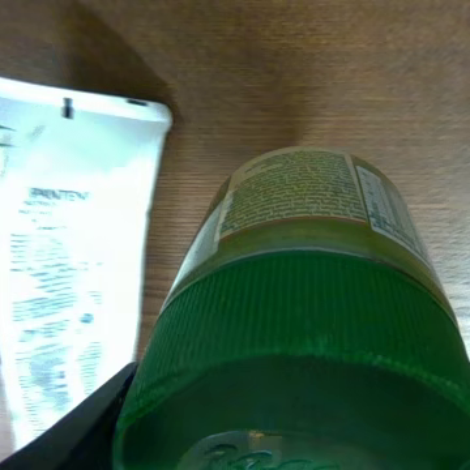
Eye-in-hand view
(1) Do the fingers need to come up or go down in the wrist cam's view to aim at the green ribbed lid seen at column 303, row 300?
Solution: up
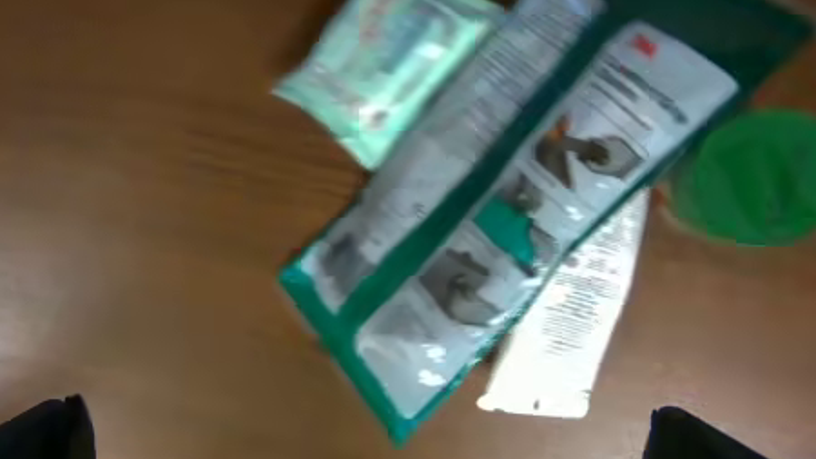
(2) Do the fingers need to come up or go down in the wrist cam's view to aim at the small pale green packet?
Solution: up
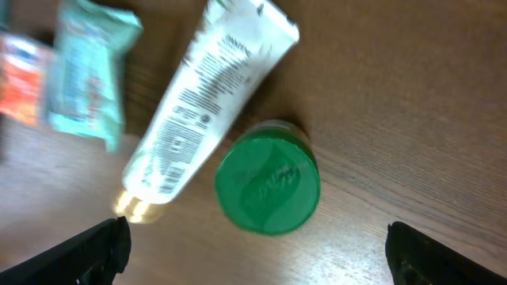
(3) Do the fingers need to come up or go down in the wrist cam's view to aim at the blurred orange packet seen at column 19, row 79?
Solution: up
